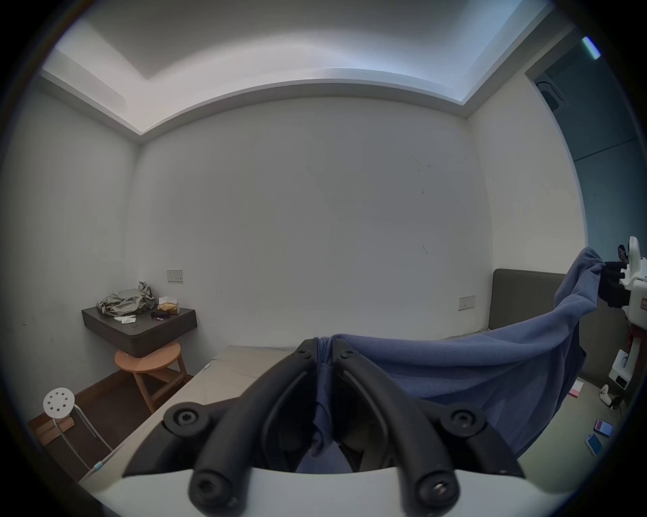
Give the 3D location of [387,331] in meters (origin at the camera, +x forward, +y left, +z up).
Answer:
(1.161, -0.418, -0.472)

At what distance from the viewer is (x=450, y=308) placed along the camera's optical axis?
115.1 cm

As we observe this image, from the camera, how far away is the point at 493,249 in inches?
44.60

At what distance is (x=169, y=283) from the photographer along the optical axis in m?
1.185

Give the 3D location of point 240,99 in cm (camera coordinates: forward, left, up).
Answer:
(106.1, 65.3, 125.4)

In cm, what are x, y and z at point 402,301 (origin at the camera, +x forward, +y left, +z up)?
(115.6, -50.7, -27.0)

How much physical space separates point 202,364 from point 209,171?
151.1 cm

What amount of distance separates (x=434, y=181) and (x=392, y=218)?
18.02 inches

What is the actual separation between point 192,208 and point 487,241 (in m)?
2.251

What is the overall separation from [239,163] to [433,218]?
139.5cm

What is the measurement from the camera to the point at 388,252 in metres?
1.153

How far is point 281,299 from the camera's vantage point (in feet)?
3.835

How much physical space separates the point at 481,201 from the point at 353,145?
3.574ft

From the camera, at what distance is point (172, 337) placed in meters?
0.901

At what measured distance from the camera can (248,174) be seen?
3.796ft

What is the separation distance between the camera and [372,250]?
115.4 centimetres

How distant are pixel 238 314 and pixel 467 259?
165.7cm

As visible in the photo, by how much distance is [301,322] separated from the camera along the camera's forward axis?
117.0 centimetres
